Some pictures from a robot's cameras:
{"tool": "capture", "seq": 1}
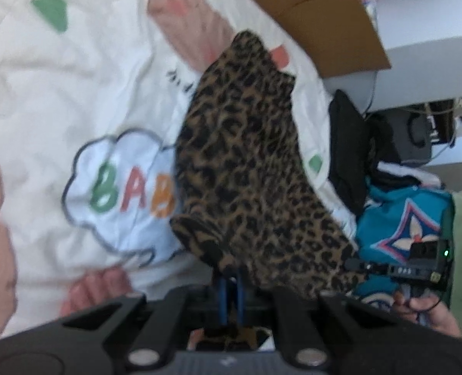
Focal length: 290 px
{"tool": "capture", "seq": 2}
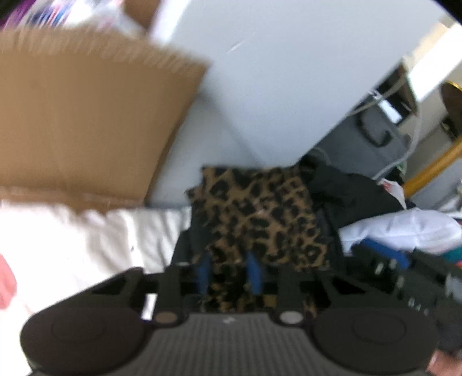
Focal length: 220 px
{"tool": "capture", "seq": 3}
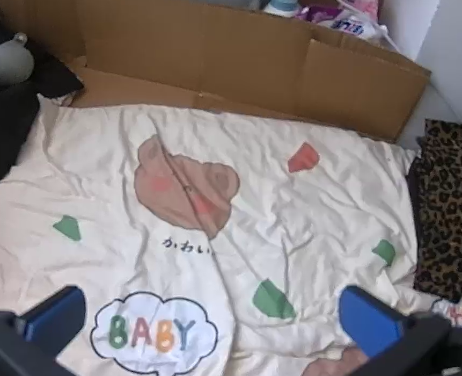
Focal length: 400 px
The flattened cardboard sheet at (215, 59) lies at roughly seventy-seven centimetres from the camera.
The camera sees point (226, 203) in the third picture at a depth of sixty-six centimetres.
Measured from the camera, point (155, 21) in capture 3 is seventy-three centimetres away.
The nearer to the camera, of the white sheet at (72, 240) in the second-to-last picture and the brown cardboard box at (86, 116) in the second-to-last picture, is the brown cardboard box.
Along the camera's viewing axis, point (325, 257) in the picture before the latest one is twenty-six centimetres out.
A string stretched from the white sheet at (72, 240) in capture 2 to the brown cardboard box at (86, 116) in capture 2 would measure thirteen centimetres.
